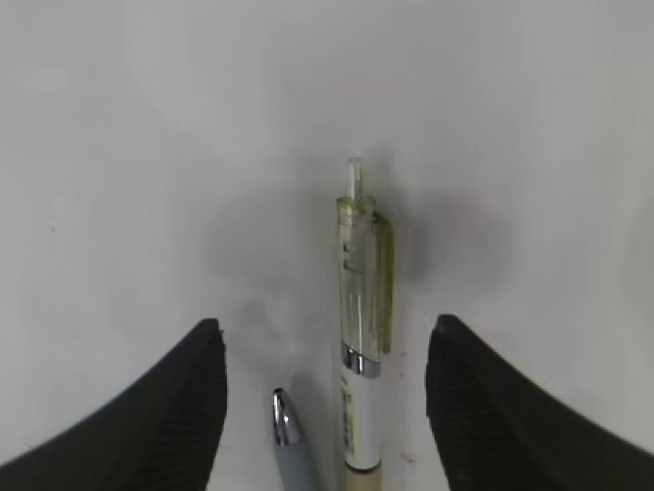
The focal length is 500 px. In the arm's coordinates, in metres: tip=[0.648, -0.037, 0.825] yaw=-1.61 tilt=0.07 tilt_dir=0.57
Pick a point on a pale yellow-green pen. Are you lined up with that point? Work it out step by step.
Pale yellow-green pen: pixel (364, 337)
Going straight down, the gripper lands at: (326, 278)
Error right in the picture ≈ 0.011 m
Error up in the picture ≈ -0.014 m
Picture right, in the arm's axes = (cos(yaw), sin(yaw)) = (cos(-1.61), sin(-1.61)) = (-0.039, -0.999)
Picture up, in the arm's axes = (-sin(yaw), cos(yaw)) = (0.999, -0.039)
Move = error right × picture right + error up × picture up = 0.011 × (-0.039, -0.999) + (-0.014) × (0.999, -0.039) = (-0.014, -0.010) m
Goal = tip + move = (0.648, -0.037) + (-0.014, -0.010) = (0.634, -0.047) m
Length of the move = √((-0.014)² + (-0.010)²) = 0.017 m
Lined up (within 0.02 m)? 0.017 < 0.02, so yes
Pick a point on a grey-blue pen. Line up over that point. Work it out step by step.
Grey-blue pen: pixel (291, 444)
Going straight down, the gripper lands at: (326, 278)
Error right in the picture ≈ -0.011 m
Error up in the picture ≈ -0.050 m
Picture right, in the arm's axes = (cos(yaw), sin(yaw)) = (cos(-1.61), sin(-1.61)) = (-0.039, -0.999)
Picture up, in the arm's axes = (-sin(yaw), cos(yaw)) = (0.999, -0.039)
Move = error right × picture right + error up × picture up = -0.011 × (-0.039, -0.999) + (-0.050) × (0.999, -0.039) = (-0.050, 0.013) m
Goal = tip + move = (0.648, -0.037) + (-0.050, 0.013) = (0.598, -0.024) m
Length of the move = √((-0.050)² + 0.013²) = 0.052 m
Lined up before moving (within 0.02 m)? 0.052 ≥ 0.02, so no
